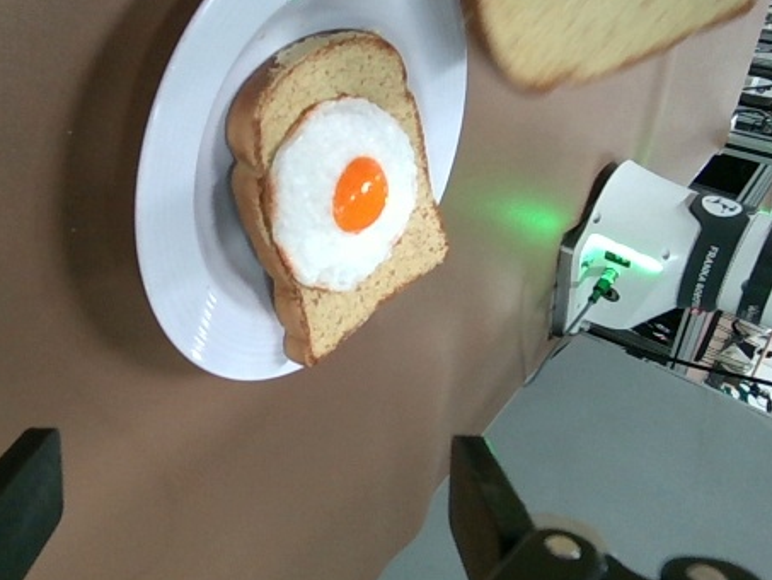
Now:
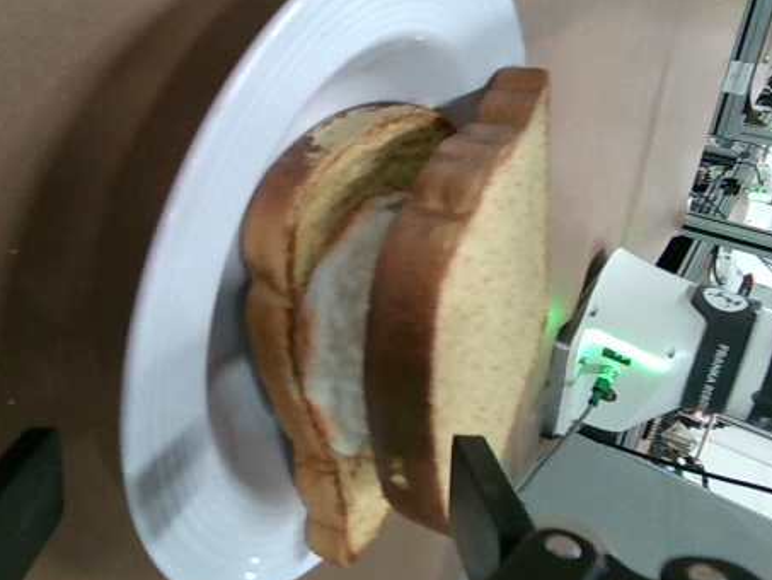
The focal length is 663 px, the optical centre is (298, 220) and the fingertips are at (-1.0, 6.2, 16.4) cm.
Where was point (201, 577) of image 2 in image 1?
[206, 356]
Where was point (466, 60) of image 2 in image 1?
[400, 2]
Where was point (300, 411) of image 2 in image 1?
[272, 253]
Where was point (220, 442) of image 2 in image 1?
[211, 265]
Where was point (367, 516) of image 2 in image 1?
[327, 333]
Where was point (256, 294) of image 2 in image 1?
[238, 170]
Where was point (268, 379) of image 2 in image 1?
[249, 229]
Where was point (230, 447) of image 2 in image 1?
[220, 271]
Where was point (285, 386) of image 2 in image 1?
[260, 233]
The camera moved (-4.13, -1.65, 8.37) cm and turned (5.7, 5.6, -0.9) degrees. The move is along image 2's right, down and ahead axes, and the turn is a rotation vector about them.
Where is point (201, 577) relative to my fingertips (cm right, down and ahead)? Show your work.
Match in image 1: (206, 356)
Lens distortion: small
With the camera's turn undone = (206, 356) rotated by (-5.7, -5.6, 0.9) degrees = (133, 428)
Shift in y = 428 - 577 = -149 px
Pixels from centre = 428 - 220 = 208 px
Depth = (focal length · move down - pixels from centre · move ahead) / shift = (663 · (-1.65) - 208 · 8.37) / (-149) = (-1093.95 - 1740.96) / (-149) = -2834.91 / (-149) = 19.0 cm
Right of the camera = (x - centre x) · depth / focal length = (201 - 298) · 19.0 / 663 = -2.8 cm
Down from the camera = (y - centre y) · depth / focal length = (577 - 220) · 19.0 / 663 = 10.2 cm
Offset = (right, down, depth) - fingertips = (-2.8, 10.2, 19.0) - (-1.0, 6.2, 16.4) = (-1.8, 4.0, 2.6) cm
Between the fingers? no
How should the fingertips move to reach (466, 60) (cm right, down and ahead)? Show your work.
Match in image 1: (400, 2)
Lens distortion: small
With the camera's turn undone = (400, 2) rotated by (-5.7, -5.6, 0.9) degrees = (335, 76)
Shift in x = 335 - 466 = -131 px
Pixels from centre = 335 - 298 = 37 px
Depth = (focal length · move right - pixels from centre · move ahead) / shift = (663 · (-4.13) - 37 · 8.37) / (-131) = (-2738.19 - 309.69) / (-131) = -3047.88 / (-131) = 23.3 cm
Right of the camera = (x - centre x) · depth / focal length = (466 - 298) · 23.3 / 663 = 5.9 cm
Down from the camera = (y - centre y) · depth / focal length = (60 - 220) · 23.3 / 663 = -5.6 cm
Offset = (right, down, depth) - fingertips = (5.9, -5.6, 23.3) - (-1.0, 6.2, 16.4) = (6.9, -11.8, 6.9) cm
Between the fingers? no
